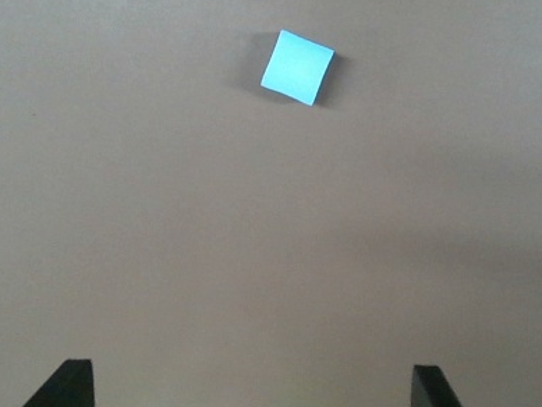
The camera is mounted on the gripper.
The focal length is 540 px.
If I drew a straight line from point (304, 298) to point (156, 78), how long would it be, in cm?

32.5 cm.

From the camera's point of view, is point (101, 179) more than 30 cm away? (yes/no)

Yes.

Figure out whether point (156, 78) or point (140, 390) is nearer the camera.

Point (156, 78).

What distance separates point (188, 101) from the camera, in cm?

63.9 cm.

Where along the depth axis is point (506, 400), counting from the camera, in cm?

70.2 cm.

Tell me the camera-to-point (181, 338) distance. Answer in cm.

71.6 cm.

